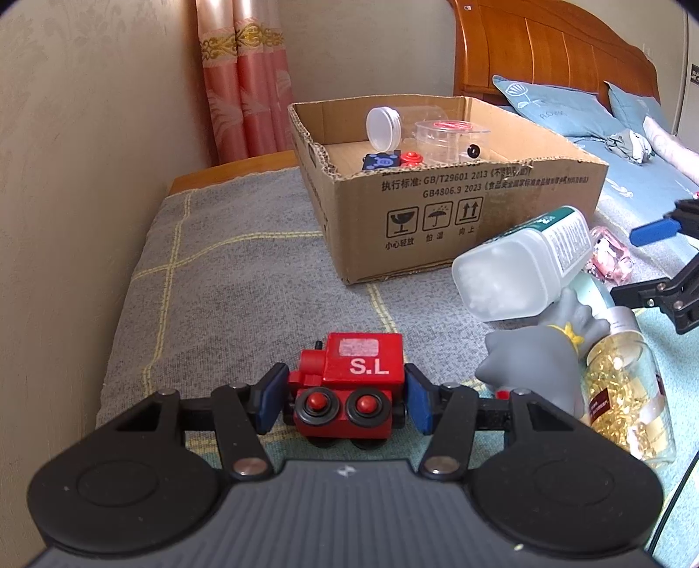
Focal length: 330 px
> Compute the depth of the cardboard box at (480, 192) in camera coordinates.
The cardboard box at (480, 192) appears at a camera distance of 7.4 inches.
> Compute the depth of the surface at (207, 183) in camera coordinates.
The surface at (207, 183) appears at a camera distance of 13.8 inches.
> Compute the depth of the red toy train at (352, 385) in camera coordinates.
The red toy train at (352, 385) appears at a camera distance of 5.1 inches.
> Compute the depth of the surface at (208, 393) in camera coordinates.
The surface at (208, 393) appears at a camera distance of 6.2 inches.
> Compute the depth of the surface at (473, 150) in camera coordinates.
The surface at (473, 150) appears at a camera distance of 11.1 inches.
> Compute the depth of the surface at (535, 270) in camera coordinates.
The surface at (535, 270) appears at a camera distance of 5.5 inches.
